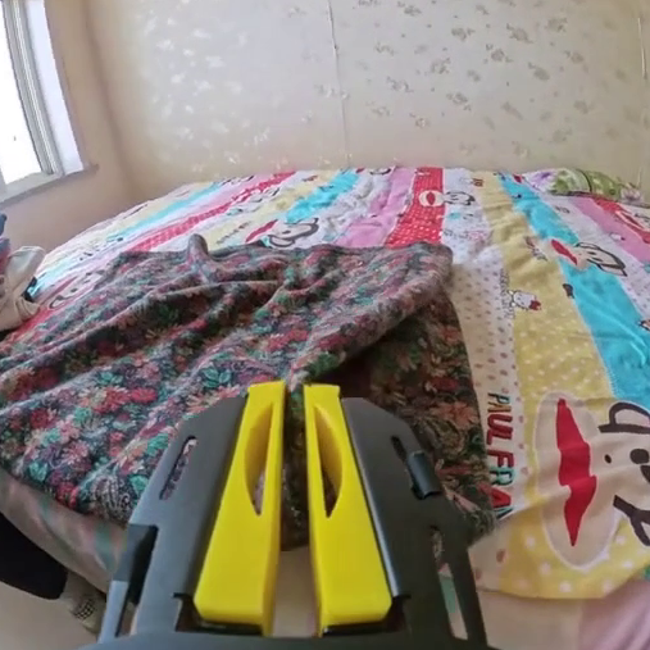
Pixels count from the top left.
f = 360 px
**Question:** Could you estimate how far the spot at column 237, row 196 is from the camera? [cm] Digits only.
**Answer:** 143

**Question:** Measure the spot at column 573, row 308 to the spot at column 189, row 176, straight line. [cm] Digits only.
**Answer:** 206

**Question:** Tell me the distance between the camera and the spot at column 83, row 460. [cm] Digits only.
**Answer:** 27

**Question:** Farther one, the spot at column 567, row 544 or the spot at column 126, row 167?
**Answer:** spot at column 126, row 167

